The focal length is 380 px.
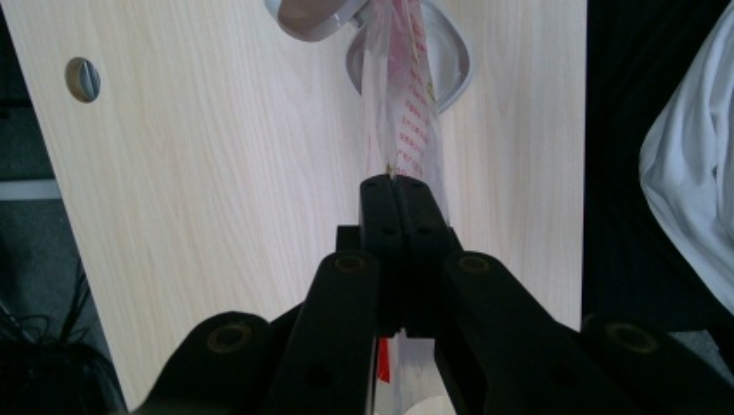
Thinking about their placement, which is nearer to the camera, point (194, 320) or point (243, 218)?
point (243, 218)

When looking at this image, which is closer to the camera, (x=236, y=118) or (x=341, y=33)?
(x=341, y=33)

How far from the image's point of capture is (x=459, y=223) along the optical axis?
1.186 ft

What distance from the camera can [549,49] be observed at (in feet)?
1.009

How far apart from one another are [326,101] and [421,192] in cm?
26.9

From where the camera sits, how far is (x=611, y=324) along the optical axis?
2.37 inches

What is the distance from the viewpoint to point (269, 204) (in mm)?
405

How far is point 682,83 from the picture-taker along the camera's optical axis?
325mm

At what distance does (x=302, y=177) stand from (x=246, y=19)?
0.526 ft

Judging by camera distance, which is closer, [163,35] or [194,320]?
[163,35]

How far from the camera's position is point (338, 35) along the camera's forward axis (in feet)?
1.131

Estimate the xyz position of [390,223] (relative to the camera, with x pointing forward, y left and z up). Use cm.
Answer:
(9.4, -0.6, -0.4)

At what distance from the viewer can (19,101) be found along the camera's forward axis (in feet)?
3.882

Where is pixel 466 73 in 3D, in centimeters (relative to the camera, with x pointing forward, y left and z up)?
(31.6, -8.4, 11.3)

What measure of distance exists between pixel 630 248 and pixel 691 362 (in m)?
0.411

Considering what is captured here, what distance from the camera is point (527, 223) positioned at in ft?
1.138

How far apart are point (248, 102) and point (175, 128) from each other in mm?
94

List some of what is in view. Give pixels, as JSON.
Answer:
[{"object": "bag", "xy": [407, 104]}]
